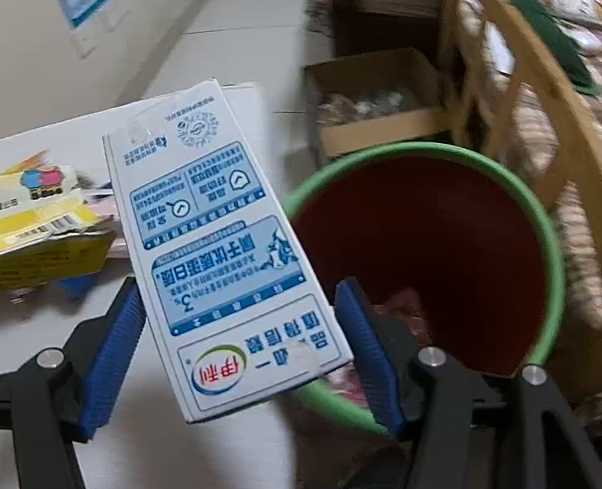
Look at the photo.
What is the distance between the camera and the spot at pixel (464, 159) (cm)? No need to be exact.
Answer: I'd estimate 31 centimeters.
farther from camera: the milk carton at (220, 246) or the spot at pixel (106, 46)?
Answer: That would be the spot at pixel (106, 46).
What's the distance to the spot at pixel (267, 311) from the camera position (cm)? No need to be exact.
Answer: That's 10 centimeters.
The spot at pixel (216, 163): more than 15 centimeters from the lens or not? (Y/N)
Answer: N.
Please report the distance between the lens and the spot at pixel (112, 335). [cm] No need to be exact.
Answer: The camera is 8 centimeters from the spot at pixel (112, 335).
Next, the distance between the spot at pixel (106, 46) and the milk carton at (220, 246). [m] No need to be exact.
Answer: Looks like 1.21 meters.
